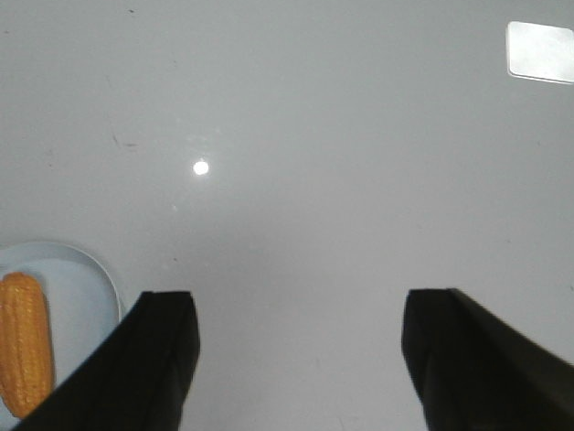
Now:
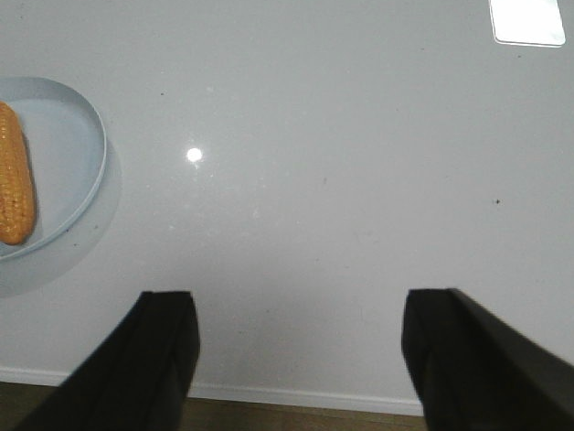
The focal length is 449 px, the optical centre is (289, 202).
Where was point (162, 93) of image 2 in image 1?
[175, 261]
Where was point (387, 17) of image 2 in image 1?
[389, 190]
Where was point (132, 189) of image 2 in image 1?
hidden
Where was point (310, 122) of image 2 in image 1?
[310, 302]
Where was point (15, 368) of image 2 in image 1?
out of view
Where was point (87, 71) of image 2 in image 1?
[107, 232]
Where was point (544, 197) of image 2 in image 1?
hidden
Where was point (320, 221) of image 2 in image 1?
[312, 413]
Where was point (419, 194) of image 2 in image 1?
[405, 390]
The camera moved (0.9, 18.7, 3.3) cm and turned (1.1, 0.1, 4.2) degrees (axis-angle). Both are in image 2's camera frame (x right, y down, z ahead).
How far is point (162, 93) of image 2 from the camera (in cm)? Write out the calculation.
Match in image 1: (175, 261)
Lens distortion: small
Corrected for the turn = (175, 261) rotated by (-1.1, -0.1, -4.2) degrees = (179, 278)
Disparity in y = 278 - 93 = 185 px
Pixels from centre = 278 - 202 = 76 px
Depth = (focal length * move down - pixels from centre * move ahead) / disparity = (449 * 18.7 - 76 * 3.3) / 185 = (8396.3 - 250.8) / 185 = 8145.5 / 185 = 44.0 cm
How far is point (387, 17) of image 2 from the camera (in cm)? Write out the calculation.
Match in image 1: (389, 190)
Lens distortion: small
Corrected for the turn = (389, 190) rotated by (-1.1, -0.1, -4.2) degrees = (387, 191)
Disparity in y = 191 - 17 = 174 px
Pixels from centre = 191 - 202 = -11 px
Depth = (focal length * move down - pixels from centre * move ahead) / disparity = (449 * 18.7 - (-11) * 3.3) / 174 = (8396.3 - (-36.3)) / 174 = 8432.6 / 174 = 48.5 cm
